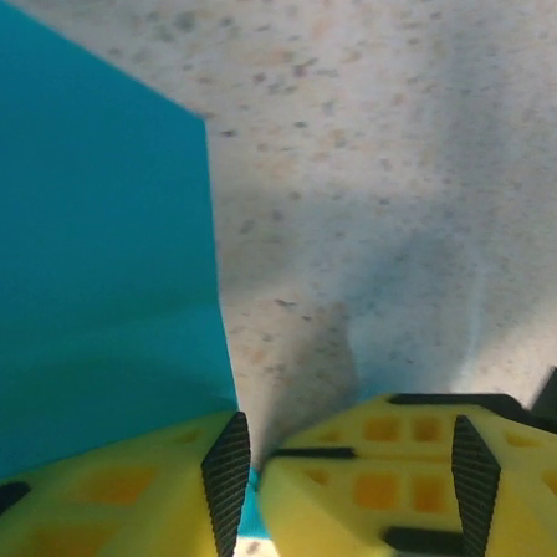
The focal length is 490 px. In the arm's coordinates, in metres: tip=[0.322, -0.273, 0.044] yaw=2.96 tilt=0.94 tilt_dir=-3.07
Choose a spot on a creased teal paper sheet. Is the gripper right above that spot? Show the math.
Creased teal paper sheet: at (86, 340)
Going straight down, the gripper lands at: (240, 383)
Gap right in the image ~ -0.032 m
Gap up in the image ~ 0.023 m
Image right, in the arm's axes = (cos(yaw), sin(yaw)) = (cos(2.96), sin(2.96)) = (-0.984, 0.181)
Image up, in the arm's axes = (-sin(yaw), cos(yaw)) = (-0.181, -0.984)
Move = gap right * image right + gap up * image up = -0.032 * (-0.984, 0.181) + 0.023 * (-0.181, -0.984) = (0.027, -0.028) m
Target = tip + move = (0.322, -0.273) + (0.027, -0.028) = (0.349, -0.301) m
Length of the move = sqrt(0.027**2 + (-0.028)**2) = 0.039 m
Lined up (within 0.02 m)? 0.039 >= 0.02, so no
